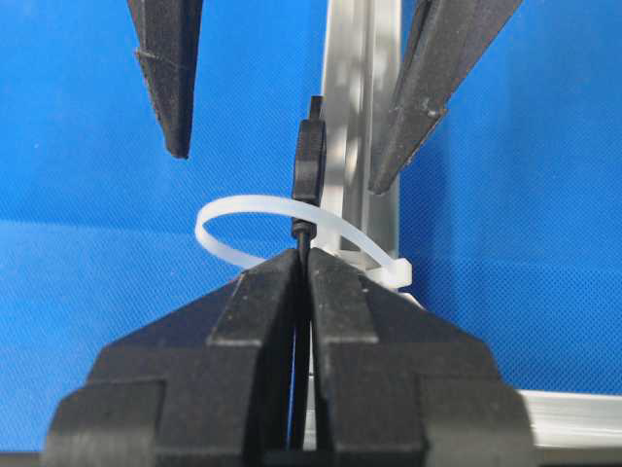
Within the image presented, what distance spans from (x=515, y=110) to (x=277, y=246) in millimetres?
114

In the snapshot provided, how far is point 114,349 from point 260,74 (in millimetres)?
213

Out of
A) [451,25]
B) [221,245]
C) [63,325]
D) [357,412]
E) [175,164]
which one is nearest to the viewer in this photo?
[357,412]

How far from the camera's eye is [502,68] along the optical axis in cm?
27.0

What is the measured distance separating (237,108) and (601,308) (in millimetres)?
162

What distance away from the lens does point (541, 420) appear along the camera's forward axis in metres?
0.183

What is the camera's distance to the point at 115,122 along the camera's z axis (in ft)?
0.880

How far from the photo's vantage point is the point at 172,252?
0.240m

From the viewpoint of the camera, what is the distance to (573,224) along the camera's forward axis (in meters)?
0.237

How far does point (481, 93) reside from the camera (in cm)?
26.5

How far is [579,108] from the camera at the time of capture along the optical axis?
0.259 meters

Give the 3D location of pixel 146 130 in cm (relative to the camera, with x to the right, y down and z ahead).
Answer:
(-6.8, -4.7, 26.5)

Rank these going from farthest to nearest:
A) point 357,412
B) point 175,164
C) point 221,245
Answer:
point 175,164 → point 221,245 → point 357,412

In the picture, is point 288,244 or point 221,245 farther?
point 288,244

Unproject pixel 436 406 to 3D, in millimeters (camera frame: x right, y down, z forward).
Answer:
(14, 18, 70)

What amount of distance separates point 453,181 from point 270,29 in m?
0.111

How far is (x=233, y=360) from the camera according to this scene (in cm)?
7.9

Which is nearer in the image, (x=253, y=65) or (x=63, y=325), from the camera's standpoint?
(x=63, y=325)

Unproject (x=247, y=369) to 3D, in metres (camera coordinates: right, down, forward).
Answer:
(-0.007, 0.015, 0.077)

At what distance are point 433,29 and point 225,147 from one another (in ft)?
0.501

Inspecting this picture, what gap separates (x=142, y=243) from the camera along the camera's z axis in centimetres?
24.2

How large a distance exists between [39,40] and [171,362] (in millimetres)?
261
